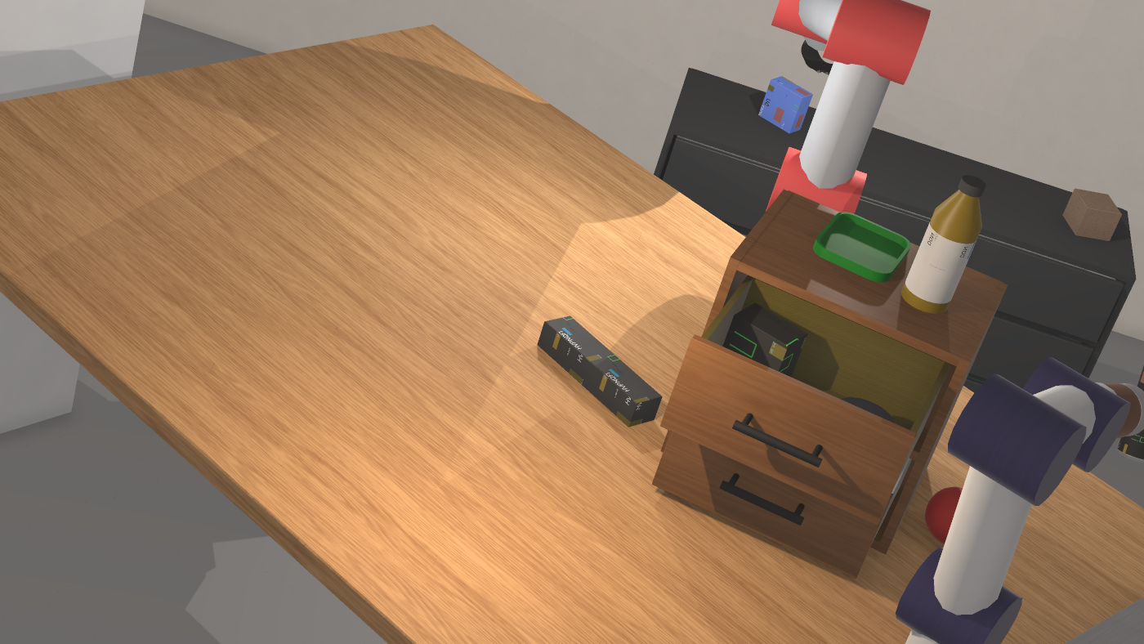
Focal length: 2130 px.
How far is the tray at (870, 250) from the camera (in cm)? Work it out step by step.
Real size ≈ 10.5 cm
Edges: (824, 229), (900, 264)
Size in pixels = √((900 − 824)² + (264 − 229)²) = 84 px
Depth = focal length × real size ÷ size in pixels = 2130 × 10.5 ÷ 84 = 266.2 cm
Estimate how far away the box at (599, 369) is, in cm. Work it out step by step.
Real size ≈ 5.8 cm
Edges: (585, 386), (613, 354)
Size in pixels = √((613 − 585)² + (386 − 354)²) = 43 px
Depth = focal length × real size ÷ size in pixels = 2130 × 5.8 ÷ 43 = 287.3 cm
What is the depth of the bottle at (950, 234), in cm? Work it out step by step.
Real size ≈ 17.7 cm
Edges: (920, 309), (975, 177)
Size in pixels = √((975 − 920)² + (309 − 177)²) = 143 px
Depth = focal length × real size ÷ size in pixels = 2130 × 17.7 ÷ 143 = 263.6 cm
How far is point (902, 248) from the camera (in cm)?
271.1
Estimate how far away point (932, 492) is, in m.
2.812
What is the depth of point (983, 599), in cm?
224.3
